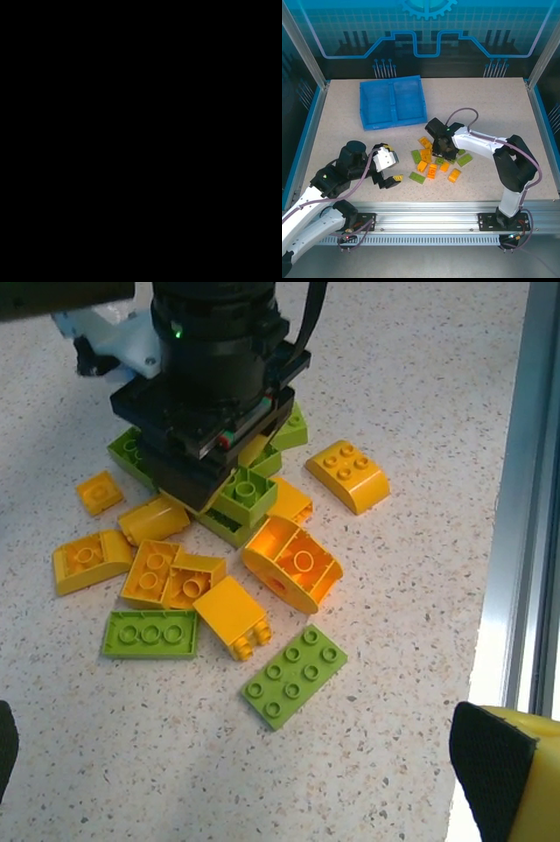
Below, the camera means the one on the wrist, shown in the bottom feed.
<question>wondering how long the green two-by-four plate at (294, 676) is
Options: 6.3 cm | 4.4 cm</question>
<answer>6.3 cm</answer>
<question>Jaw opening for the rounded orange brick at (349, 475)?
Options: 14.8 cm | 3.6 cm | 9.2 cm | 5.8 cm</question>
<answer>3.6 cm</answer>
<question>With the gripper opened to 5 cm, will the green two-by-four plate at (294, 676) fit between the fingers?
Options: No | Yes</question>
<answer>Yes</answer>
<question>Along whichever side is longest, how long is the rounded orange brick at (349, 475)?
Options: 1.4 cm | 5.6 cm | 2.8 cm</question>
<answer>5.6 cm</answer>
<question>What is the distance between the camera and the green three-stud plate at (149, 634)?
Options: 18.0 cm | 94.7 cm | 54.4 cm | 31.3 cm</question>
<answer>31.3 cm</answer>
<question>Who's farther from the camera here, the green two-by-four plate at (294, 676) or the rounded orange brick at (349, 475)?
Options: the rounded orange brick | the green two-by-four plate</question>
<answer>the rounded orange brick</answer>
